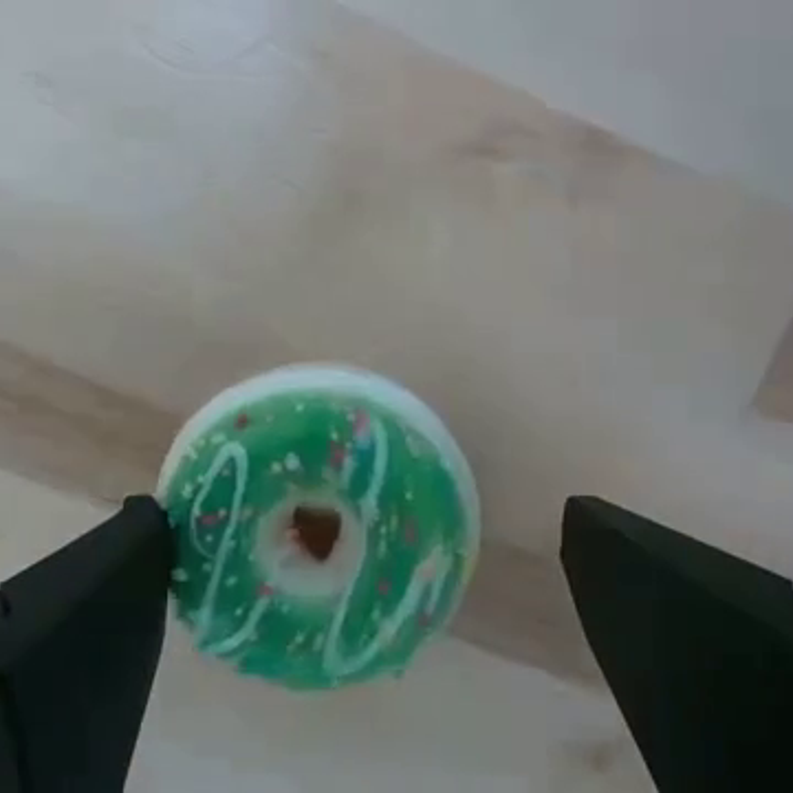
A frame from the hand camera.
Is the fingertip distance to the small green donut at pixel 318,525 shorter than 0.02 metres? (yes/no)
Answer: Yes
